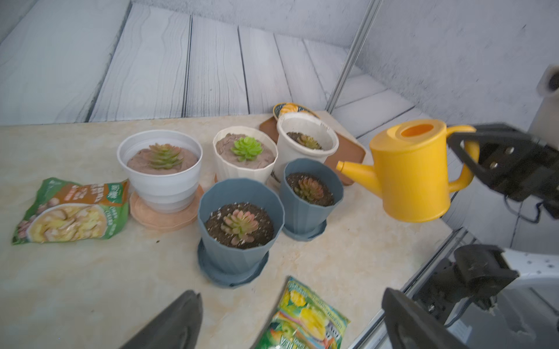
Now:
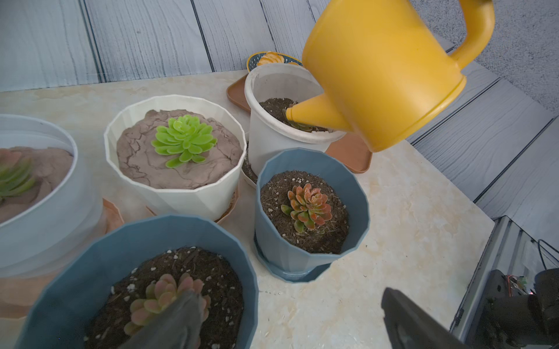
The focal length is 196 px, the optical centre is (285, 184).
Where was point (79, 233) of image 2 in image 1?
[194, 188]
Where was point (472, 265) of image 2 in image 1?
[428, 254]
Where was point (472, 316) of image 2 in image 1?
[421, 281]
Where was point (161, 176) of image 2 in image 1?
[236, 164]
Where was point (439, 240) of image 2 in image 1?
[404, 235]
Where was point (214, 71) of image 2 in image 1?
[250, 113]
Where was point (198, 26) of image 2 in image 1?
[244, 86]
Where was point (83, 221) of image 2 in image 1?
[197, 183]
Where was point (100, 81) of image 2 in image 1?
[182, 116]
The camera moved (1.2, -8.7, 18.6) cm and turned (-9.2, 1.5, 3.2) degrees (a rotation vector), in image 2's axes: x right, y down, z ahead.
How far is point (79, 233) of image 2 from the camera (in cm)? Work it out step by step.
Same point in image 1: (194, 188)
Lens distortion: small
Corrected for the turn = (194, 188) rotated by (9.2, -1.5, -3.2) degrees = (186, 162)
Parallax in x = 186 - 79 = 107 px
Pixels from centre = 186 - 285 = -99 px
Depth = (focal length · move right - pixels from centre · move ahead) / parallax = (196 · 1.2 - (-99) · 18.6) / 107 = (235.2 - (-1841.4)) / 107 = 2076.6 / 107 = 19.4 cm
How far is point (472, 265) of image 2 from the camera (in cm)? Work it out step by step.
Same point in image 1: (428, 254)
Lens distortion: small
Corrected for the turn = (428, 254) rotated by (9.2, -1.5, -3.2) degrees = (418, 212)
Parallax in x = 418 - 472 = -54 px
Pixels from centre = 418 - 285 = 133 px
Depth = (focal length · move right - pixels from centre · move ahead) / parallax = (196 · 1.2 - 133 · 18.6) / (-54) = (235.2 - 2473.8) / (-54) = -2238.6 / (-54) = 41.5 cm
